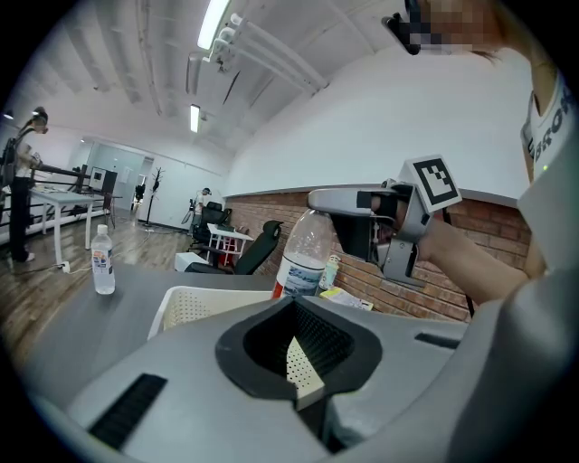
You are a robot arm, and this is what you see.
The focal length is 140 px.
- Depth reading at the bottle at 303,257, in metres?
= 0.171
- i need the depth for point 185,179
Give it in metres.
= 3.626
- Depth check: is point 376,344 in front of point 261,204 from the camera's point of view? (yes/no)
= yes
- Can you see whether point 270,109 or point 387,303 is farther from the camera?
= point 270,109
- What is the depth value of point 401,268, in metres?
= 0.133
